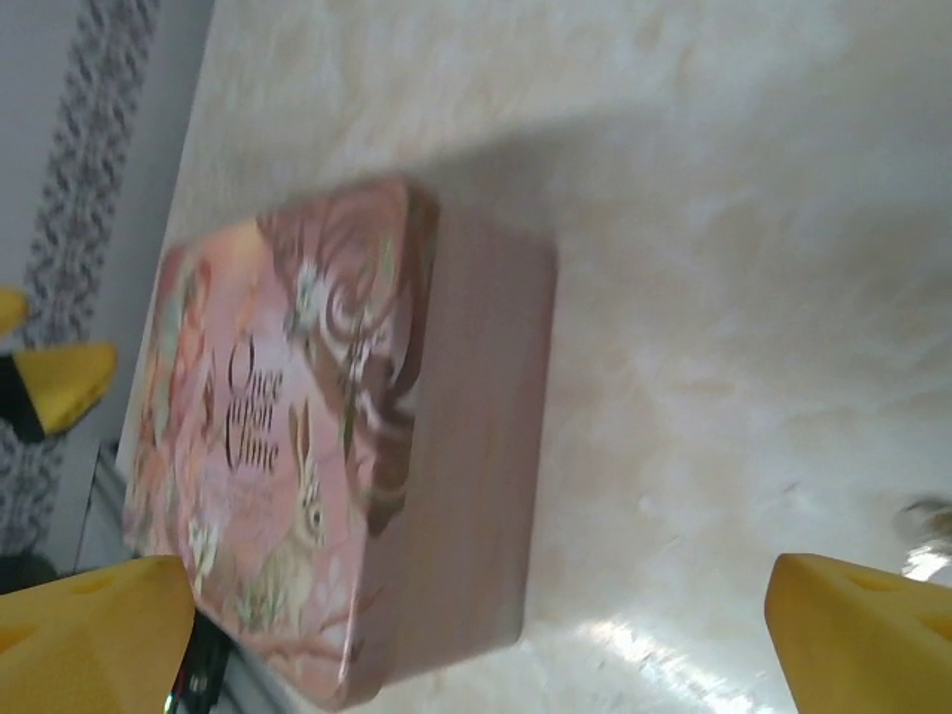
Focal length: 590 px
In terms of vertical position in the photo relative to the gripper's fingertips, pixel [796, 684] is further down.
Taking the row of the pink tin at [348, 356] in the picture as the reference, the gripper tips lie below it.
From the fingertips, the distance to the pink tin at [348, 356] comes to 12.3 centimetres.
